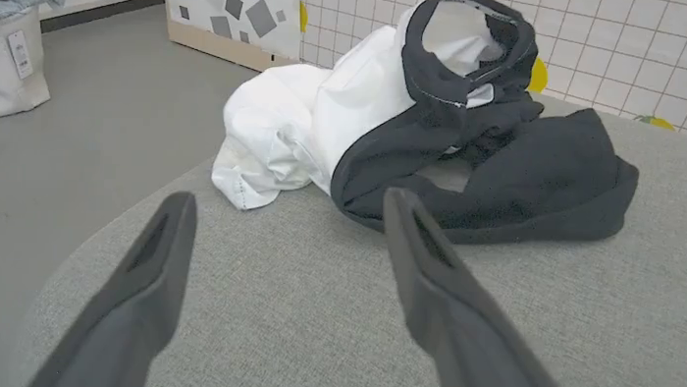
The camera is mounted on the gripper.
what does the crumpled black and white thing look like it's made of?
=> It looks like soft fabric.
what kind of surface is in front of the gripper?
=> It's a grey surface with a woven, fabric-like texture.
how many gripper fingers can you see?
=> two
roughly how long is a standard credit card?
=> about 8.6 cm
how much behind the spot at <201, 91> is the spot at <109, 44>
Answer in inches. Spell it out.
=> ten inches
